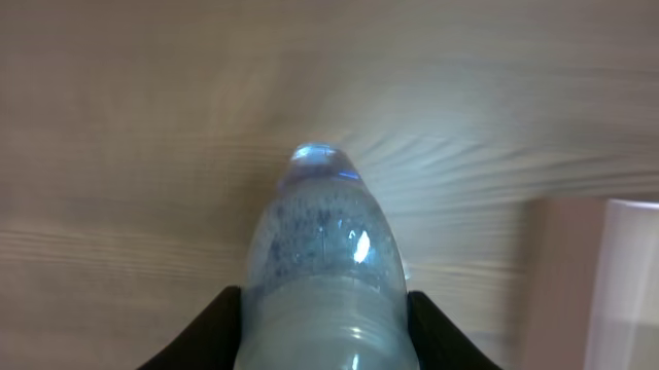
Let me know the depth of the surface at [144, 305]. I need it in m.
0.338 m

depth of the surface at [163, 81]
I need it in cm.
33.1 cm

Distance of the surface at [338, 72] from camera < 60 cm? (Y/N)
Y

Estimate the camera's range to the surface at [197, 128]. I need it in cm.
33.3 cm

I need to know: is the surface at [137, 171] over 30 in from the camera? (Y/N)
N

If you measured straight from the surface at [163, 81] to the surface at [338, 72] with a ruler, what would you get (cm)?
17.5 cm

